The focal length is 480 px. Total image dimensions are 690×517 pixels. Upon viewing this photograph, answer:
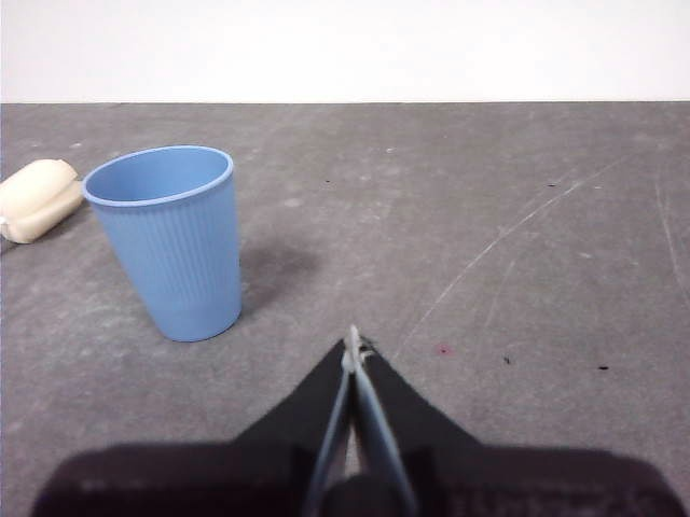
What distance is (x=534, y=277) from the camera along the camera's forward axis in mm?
350

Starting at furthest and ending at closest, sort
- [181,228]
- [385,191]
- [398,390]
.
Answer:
[385,191]
[181,228]
[398,390]

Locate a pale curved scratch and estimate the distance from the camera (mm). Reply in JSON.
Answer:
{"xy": [469, 266], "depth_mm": 367}

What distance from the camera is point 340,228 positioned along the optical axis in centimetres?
42.5

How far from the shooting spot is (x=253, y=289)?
1.175 feet

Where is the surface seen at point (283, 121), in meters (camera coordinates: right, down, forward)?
(-0.099, -0.191, 0.684)

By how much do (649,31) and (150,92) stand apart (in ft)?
2.330

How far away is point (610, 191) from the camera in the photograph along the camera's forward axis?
452 mm

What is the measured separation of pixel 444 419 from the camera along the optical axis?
0.289 feet

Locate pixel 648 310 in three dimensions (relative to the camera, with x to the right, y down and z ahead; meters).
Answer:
(0.189, 0.035, 0.313)

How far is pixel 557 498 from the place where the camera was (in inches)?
2.10

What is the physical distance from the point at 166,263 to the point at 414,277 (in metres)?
0.173

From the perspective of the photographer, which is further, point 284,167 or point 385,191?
point 284,167

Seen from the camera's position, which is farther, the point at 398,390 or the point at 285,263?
the point at 285,263

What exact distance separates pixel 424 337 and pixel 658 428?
5.07 inches

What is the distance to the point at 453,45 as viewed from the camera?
2.175 feet

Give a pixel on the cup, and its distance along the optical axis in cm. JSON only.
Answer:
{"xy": [170, 240], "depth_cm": 26.2}

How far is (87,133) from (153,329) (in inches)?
18.76

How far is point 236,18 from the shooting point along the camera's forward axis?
68.5cm
